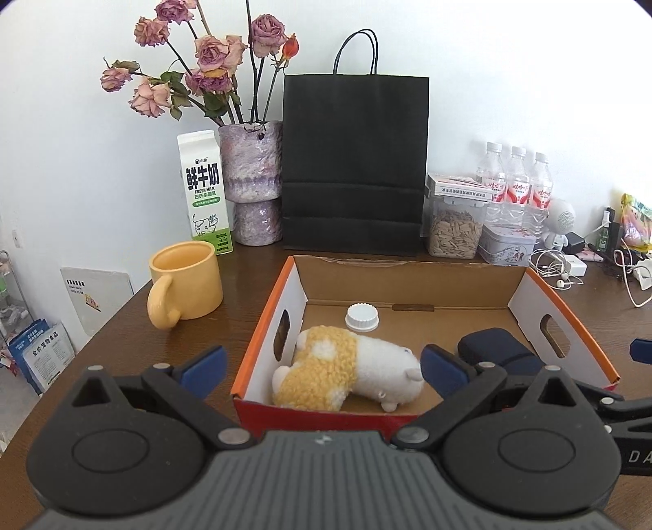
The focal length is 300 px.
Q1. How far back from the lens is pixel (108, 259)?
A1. It's 0.806 m away.

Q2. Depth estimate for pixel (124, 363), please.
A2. 0.296 m, roughly.

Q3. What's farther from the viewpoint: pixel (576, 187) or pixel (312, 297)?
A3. Probably pixel (576, 187).

